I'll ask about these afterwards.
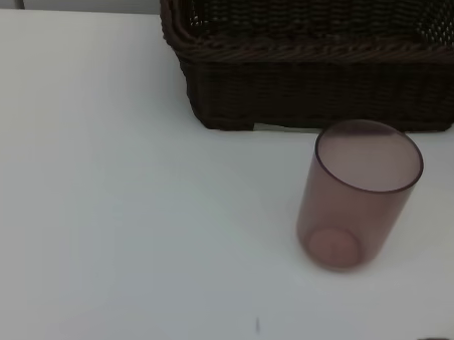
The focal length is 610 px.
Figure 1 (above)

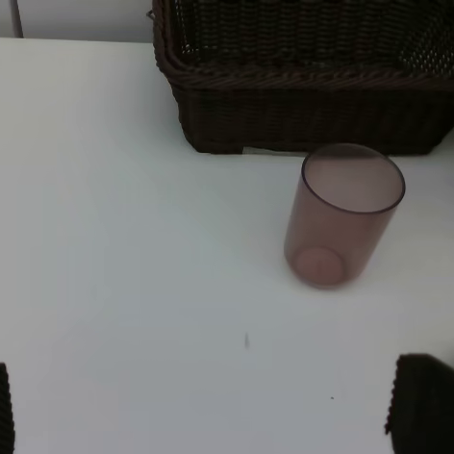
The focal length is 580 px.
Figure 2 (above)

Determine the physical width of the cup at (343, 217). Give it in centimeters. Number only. 6.4
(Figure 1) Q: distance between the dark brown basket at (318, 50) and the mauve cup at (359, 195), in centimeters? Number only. 13.7
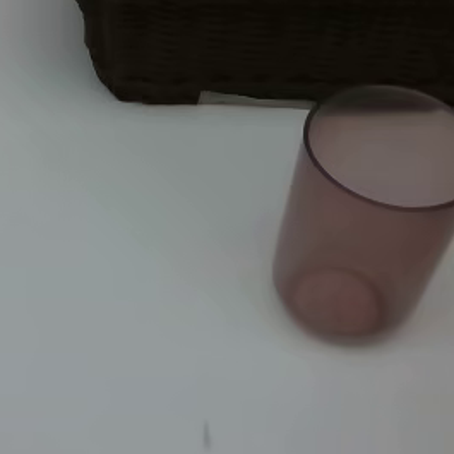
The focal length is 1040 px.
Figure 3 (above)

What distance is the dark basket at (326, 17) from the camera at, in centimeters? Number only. 48.2
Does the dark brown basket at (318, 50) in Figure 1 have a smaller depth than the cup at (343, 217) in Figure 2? nope
